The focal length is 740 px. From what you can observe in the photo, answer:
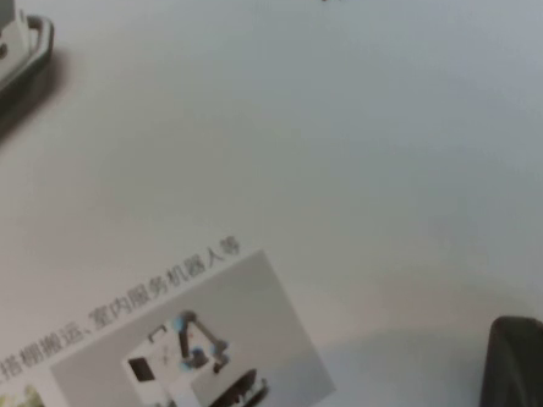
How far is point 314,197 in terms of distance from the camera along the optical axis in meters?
0.122

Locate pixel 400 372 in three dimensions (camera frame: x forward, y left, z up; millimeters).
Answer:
(124, -21, -28)

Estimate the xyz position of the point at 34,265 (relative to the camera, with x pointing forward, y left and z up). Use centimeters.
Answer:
(11.6, 3.7, -1.0)

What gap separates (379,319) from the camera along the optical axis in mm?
123

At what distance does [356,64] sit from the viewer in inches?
4.89

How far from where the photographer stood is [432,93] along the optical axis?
0.126 metres

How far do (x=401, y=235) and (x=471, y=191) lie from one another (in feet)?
0.046

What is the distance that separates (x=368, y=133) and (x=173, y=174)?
33 millimetres

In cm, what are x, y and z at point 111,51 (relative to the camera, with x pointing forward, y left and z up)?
(11.8, 2.6, 2.4)

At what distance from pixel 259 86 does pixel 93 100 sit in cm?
2.7

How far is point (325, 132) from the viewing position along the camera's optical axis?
123 mm

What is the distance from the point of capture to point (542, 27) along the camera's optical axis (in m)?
0.129

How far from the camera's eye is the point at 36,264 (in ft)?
0.381

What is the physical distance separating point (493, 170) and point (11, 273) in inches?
3.18

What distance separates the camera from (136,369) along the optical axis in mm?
118

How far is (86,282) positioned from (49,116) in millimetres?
27

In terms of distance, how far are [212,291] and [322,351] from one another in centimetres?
2.1

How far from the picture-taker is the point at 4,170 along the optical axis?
0.116 meters
